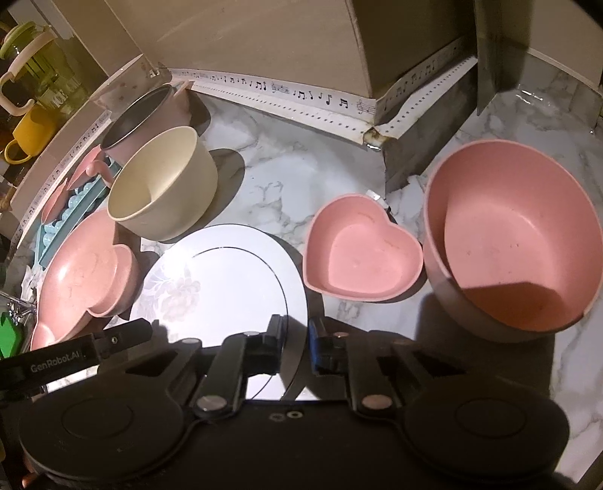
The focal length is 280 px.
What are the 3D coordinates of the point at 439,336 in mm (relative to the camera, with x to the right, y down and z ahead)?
(82, 47, 142)

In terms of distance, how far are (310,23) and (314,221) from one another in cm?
12.4

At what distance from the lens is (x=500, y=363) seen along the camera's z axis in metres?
0.121

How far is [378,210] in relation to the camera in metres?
0.170

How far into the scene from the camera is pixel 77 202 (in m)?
0.347

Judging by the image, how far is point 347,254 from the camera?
0.181 metres

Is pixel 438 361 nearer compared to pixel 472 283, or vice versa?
pixel 438 361

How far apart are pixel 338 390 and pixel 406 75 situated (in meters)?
0.196

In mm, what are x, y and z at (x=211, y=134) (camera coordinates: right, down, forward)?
(-106, -151, 316)

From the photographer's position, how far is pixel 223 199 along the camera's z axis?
0.250 m

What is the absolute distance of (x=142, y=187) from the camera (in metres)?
0.268

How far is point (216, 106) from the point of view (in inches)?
11.68

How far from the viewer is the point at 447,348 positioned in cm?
13.7

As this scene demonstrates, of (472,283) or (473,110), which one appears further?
(473,110)

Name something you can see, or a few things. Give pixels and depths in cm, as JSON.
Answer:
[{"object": "white plate", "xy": [226, 279], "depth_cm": 18.0}]

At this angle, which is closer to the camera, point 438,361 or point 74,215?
point 438,361

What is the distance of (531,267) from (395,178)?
0.372 feet

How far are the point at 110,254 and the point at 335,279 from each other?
26.0cm
